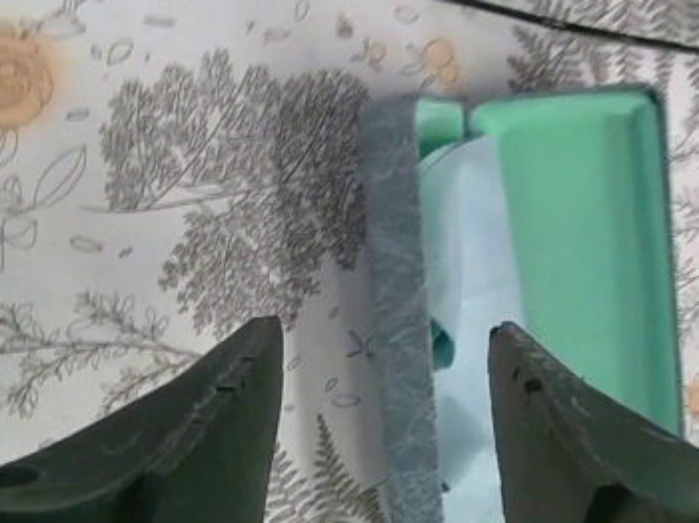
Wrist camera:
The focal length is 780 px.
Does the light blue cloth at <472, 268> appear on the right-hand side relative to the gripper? Yes.
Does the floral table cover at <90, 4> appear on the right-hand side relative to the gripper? No.
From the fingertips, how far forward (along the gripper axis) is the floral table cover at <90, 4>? Approx. 11.2cm.
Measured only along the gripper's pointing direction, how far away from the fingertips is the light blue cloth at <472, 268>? Approx. 7.9cm.
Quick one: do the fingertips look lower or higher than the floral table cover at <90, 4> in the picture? Lower.
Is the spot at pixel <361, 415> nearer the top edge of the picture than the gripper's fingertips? No.
